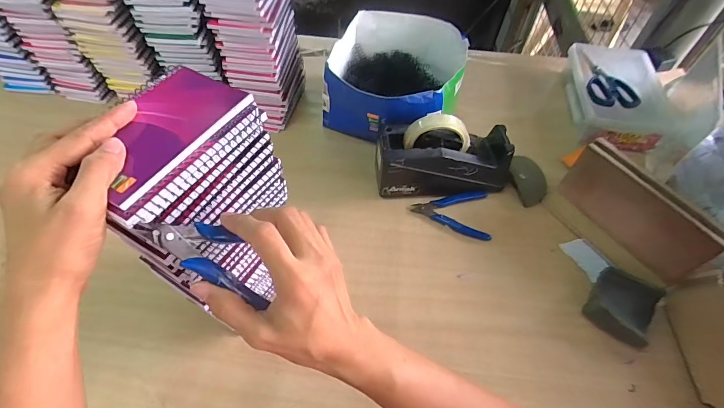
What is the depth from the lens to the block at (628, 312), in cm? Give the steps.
Opposite edges: (590, 291), (652, 320)
Physical size across the line of sight ~ 9.2 cm
Size in the image = sqrt((652 - 590)**2 + (320 - 291)**2) = 68 px
Focal length ~ 370 px
Distance = focal length * physical size / size in the image = 370 * 9.2 / 68 = 50.1 cm
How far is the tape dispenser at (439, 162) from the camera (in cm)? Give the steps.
Opposite edges: (375, 160), (512, 159)
Physical size across the line of sight ~ 21.6 cm
Size in the image = sqrt((512 - 375)**2 + (160 - 159)**2) = 137 px
Distance = focal length * physical size / size in the image = 370 * 21.6 / 137 = 58.3 cm
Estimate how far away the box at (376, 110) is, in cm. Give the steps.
Opposite edges: (323, 76), (463, 76)
Physical size across the line of sight ~ 25.4 cm
Size in the image = 463 - 323 = 140 px
Distance = focal length * physical size / size in the image = 370 * 25.4 / 140 = 67.1 cm
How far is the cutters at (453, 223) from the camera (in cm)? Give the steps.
Opposite edges: (411, 205), (484, 198)
Physical size across the line of sight ~ 11.5 cm
Size in the image = sqrt((484 - 411)**2 + (205 - 198)**2) = 73 px
Distance = focal length * physical size / size in the image = 370 * 11.5 / 73 = 58.3 cm
